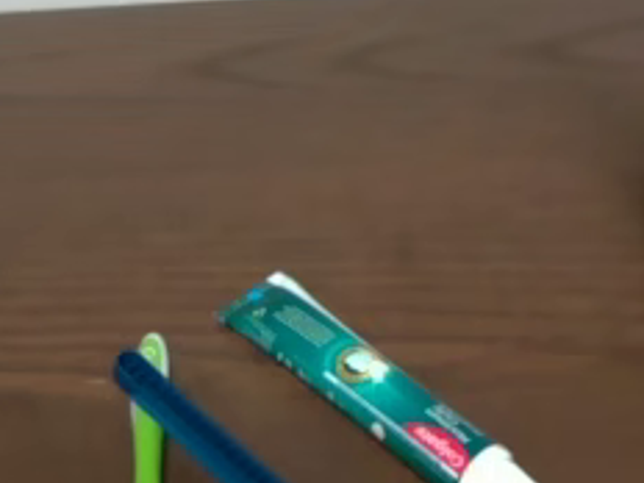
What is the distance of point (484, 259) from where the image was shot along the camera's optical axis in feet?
1.246

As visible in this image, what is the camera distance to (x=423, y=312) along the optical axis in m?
0.357

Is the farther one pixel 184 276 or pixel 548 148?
pixel 548 148

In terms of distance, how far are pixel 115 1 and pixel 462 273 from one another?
34.5cm

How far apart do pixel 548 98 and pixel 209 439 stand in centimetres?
28.3

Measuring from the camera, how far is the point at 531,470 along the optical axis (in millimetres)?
297

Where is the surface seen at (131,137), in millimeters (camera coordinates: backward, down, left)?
(-464, -54, 99)

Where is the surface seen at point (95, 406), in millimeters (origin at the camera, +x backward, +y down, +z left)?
(-323, 57, 80)

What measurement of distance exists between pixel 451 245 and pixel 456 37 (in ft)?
0.660

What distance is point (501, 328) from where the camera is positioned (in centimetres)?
34.9

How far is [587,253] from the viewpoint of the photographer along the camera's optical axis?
38.1 cm

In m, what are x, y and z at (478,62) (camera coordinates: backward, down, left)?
(-0.520, -0.104, -0.091)

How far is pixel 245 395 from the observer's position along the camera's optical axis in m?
0.326

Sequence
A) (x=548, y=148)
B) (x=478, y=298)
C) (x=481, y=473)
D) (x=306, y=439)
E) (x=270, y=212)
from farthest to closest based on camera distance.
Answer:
1. (x=548, y=148)
2. (x=270, y=212)
3. (x=478, y=298)
4. (x=306, y=439)
5. (x=481, y=473)

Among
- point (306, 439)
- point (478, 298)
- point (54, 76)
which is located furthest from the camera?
point (54, 76)

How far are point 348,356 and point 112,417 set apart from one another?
8.5 centimetres

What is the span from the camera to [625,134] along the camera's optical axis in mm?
452

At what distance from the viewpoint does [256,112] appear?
481mm

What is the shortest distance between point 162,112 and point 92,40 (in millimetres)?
108

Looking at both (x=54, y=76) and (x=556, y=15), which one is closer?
(x=54, y=76)

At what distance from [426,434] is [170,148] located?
0.743 feet

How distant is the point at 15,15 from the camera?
59.0cm

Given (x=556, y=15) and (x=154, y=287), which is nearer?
(x=154, y=287)
